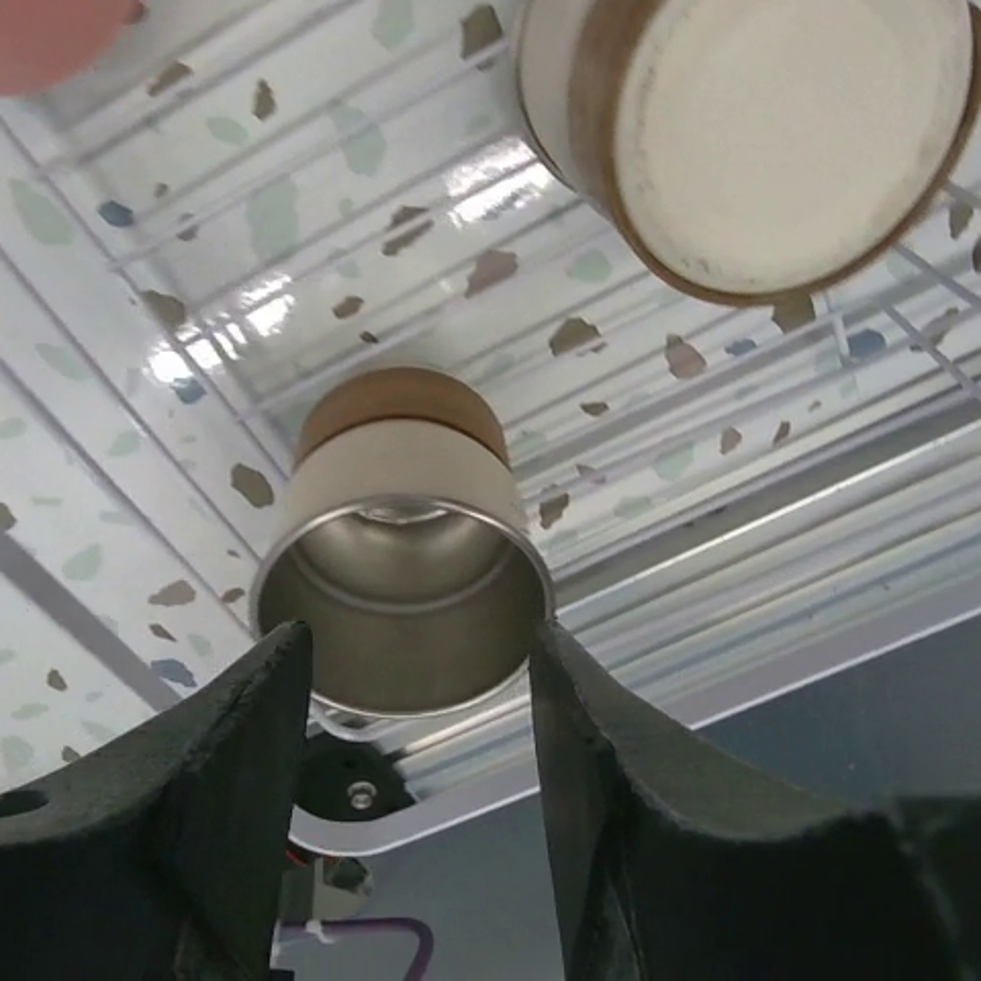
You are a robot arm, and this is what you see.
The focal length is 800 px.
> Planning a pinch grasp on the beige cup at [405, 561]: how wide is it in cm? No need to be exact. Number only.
8
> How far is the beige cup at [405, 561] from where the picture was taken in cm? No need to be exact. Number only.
27
